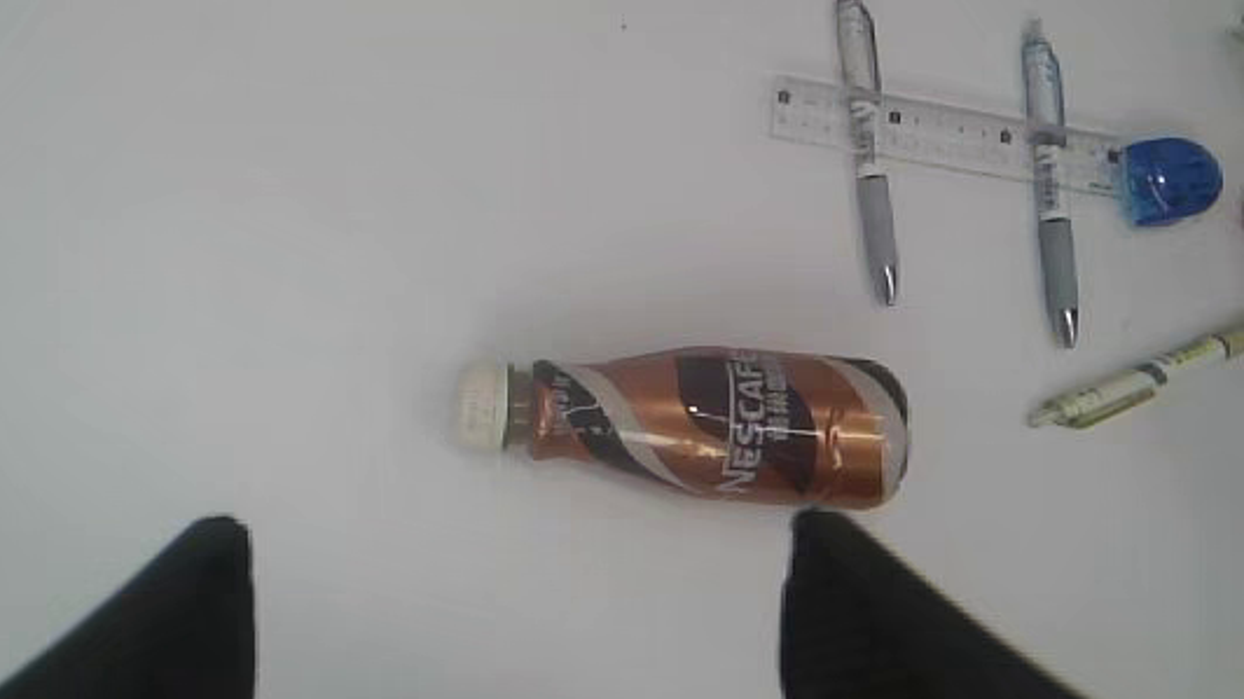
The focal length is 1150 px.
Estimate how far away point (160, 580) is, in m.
0.101
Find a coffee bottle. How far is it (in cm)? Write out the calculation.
Position in the image: (695, 428)
Edges: (456, 402), (908, 439)
Apparent span = √((908 - 456)² + (439 - 402)²) = 454 px
Real span ≈ 16.4 cm
Distance from the camera = focal length × real span / apparent span = 1150 × 16.4 / 454 = 41.5 cm
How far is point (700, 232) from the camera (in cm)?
48.1
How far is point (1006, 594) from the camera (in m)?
0.465
